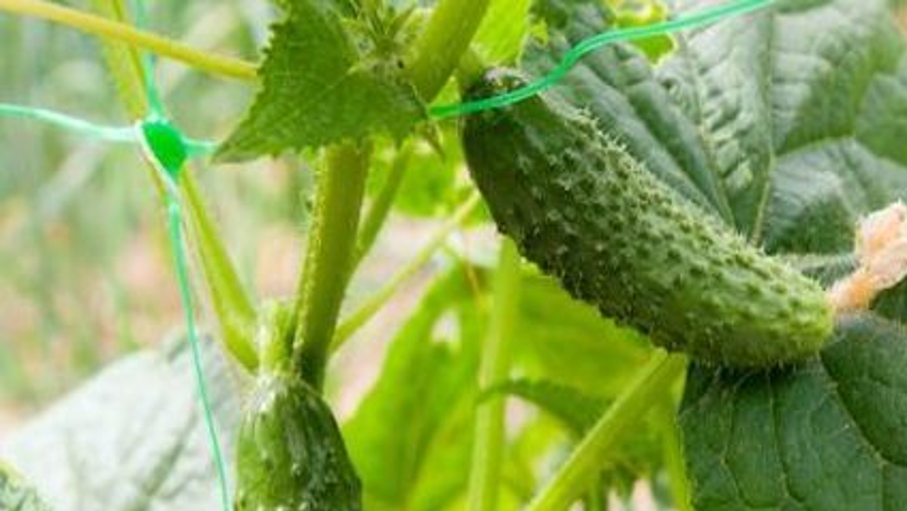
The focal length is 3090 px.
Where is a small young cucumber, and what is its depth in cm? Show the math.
Position in the image: (634, 240)
Edge pixels: (467, 120), (809, 355)
Size in pixels = sqrt((809 - 467)^2 + (355 - 120)^2) = 415 px
Physical size ≈ 8.9 cm
Depth = focal length * physical size / size in pixels = 3090 * 8.9 / 415 = 66.3 cm
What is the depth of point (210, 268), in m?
0.730
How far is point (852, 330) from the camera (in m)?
0.705
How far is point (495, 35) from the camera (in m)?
0.696
